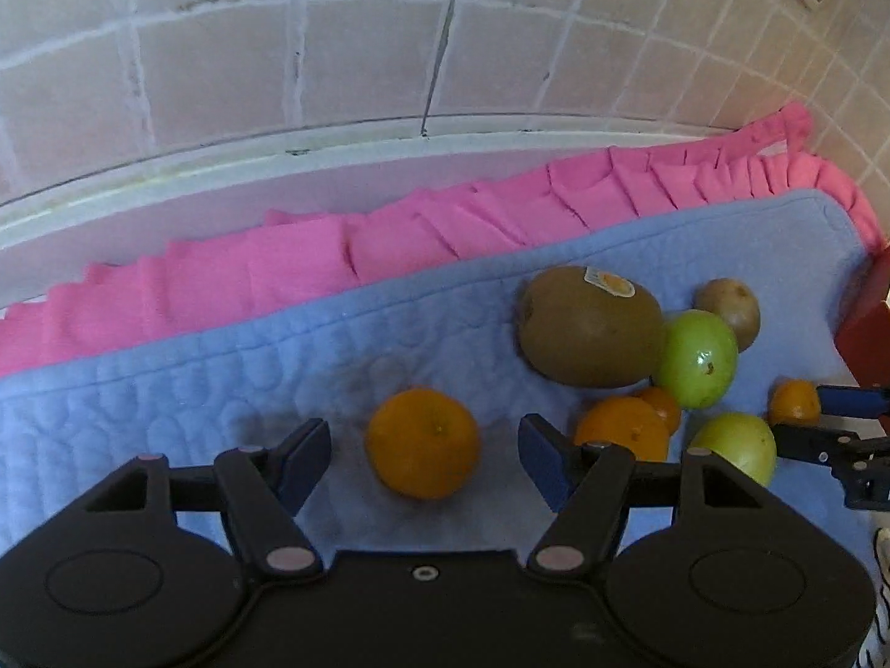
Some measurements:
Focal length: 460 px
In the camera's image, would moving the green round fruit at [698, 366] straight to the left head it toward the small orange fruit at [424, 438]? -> yes
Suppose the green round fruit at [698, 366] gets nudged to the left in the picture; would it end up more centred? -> yes
